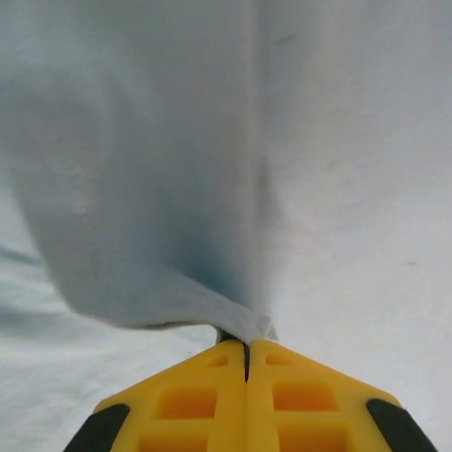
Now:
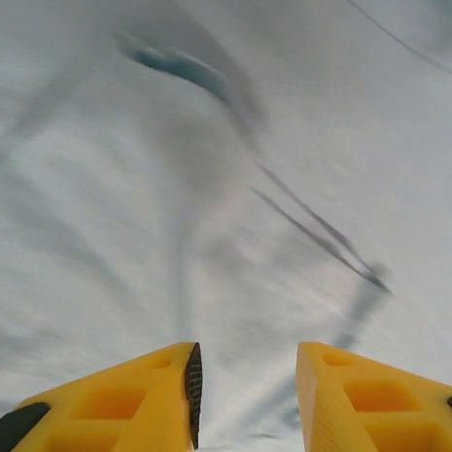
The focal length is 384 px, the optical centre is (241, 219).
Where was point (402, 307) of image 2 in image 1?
out of view
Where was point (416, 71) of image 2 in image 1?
out of view
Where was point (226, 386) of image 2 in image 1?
[281, 283]
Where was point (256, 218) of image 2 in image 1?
[409, 99]
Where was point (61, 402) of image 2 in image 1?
on the gripper
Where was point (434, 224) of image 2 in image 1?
out of view
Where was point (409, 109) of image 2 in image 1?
out of view
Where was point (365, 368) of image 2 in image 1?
on the gripper
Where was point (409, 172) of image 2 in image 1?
out of view
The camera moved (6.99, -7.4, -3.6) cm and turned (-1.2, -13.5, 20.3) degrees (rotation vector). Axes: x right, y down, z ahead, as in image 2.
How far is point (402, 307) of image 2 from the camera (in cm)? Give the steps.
Same point in image 1: out of view, so can't triangulate
Depth ≈ 20.0 cm
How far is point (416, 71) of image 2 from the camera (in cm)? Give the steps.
Same point in image 1: out of view, so can't triangulate
Depth ≈ 15.9 cm
